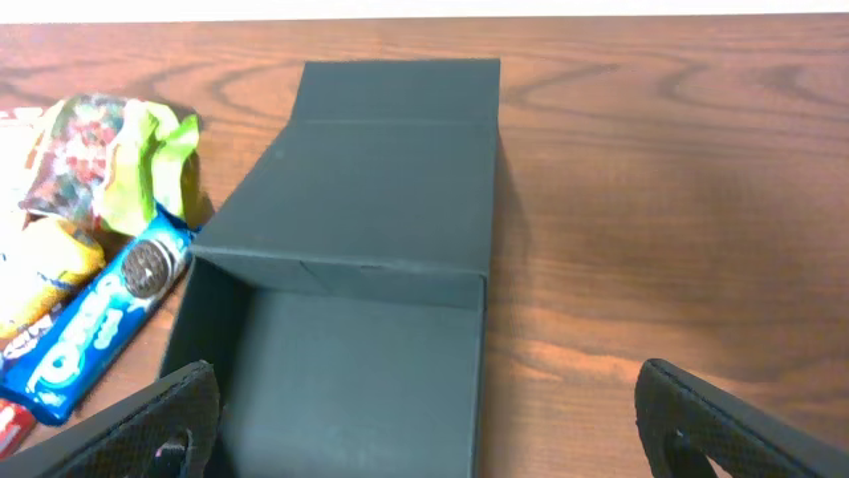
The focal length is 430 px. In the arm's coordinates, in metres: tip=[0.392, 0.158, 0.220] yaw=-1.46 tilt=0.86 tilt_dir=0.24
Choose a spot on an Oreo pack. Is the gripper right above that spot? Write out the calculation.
Oreo pack: at (51, 377)
Going straight down, the gripper lands at: (468, 420)
Offset right in the image: about -0.304 m
Offset up in the image: about 0.026 m
Image right, in the arm's axes = (cos(yaw), sin(yaw)) = (cos(-1.46), sin(-1.46)) = (0.111, -0.994)
Image up, in the arm's axes = (-sin(yaw), cos(yaw)) = (0.994, 0.111)
Move = offset right * image right + offset up * image up = -0.304 * (0.111, -0.994) + 0.026 * (0.994, 0.111) = (-0.008, 0.305) m
Goal = tip + move = (0.392, 0.158) + (-0.008, 0.305) = (0.384, 0.463) m
Length of the move = sqrt((-0.008)^2 + 0.305^2) = 0.305 m
Lined up (within 0.02 m)? 0.305 >= 0.02, so no
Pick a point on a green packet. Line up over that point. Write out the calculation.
Green packet: at (113, 148)
Going straight down, the gripper lands at: (468, 420)
Offset right in the image: about -0.319 m
Offset up in the image: about 0.229 m
Image right, in the arm's axes = (cos(yaw), sin(yaw)) = (cos(-1.46), sin(-1.46)) = (0.111, -0.994)
Image up, in the arm's axes = (-sin(yaw), cos(yaw)) = (0.994, 0.111)
Move = offset right * image right + offset up * image up = -0.319 * (0.111, -0.994) + 0.229 * (0.994, 0.111) = (0.192, 0.343) m
Goal = tip + move = (0.392, 0.158) + (0.192, 0.343) = (0.584, 0.501) m
Length of the move = sqrt(0.192^2 + 0.343^2) = 0.393 m
Lined up already (within 0.02 m)? 0.393 >= 0.02, so no
